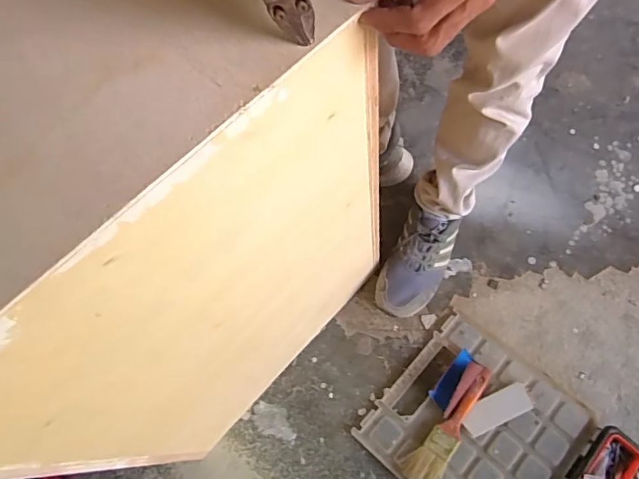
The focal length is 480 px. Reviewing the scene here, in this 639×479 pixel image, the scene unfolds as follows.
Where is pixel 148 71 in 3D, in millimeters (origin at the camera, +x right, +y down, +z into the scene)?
(-113, -114, 353)

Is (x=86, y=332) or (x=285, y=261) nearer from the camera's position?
(x=86, y=332)

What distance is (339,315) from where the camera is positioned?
33.94 inches

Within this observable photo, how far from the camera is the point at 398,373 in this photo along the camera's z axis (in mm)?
805

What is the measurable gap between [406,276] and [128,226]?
56.9 cm

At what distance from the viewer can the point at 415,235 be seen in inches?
32.13

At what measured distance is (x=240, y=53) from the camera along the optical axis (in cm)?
35.3

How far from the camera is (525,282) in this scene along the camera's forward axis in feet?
2.762

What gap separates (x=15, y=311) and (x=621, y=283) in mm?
891

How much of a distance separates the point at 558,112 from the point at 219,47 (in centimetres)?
87.2

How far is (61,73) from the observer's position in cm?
35.8

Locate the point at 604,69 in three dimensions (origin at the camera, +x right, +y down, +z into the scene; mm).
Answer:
(651, -388, 1017)

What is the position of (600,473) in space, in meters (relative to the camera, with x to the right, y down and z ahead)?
(0.423, 0.353, 0.652)

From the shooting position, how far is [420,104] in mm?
1037

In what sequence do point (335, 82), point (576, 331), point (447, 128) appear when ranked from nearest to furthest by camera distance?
point (335, 82)
point (447, 128)
point (576, 331)

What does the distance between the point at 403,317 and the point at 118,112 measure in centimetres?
60.2

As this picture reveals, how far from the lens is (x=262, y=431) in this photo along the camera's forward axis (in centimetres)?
79.8

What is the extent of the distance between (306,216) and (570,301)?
579 millimetres

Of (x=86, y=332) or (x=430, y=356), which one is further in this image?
(x=430, y=356)

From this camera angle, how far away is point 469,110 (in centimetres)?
62.8

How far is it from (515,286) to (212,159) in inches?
26.70

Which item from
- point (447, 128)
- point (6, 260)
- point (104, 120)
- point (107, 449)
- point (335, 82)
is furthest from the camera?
point (447, 128)

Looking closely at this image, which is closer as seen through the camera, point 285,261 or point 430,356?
point 285,261
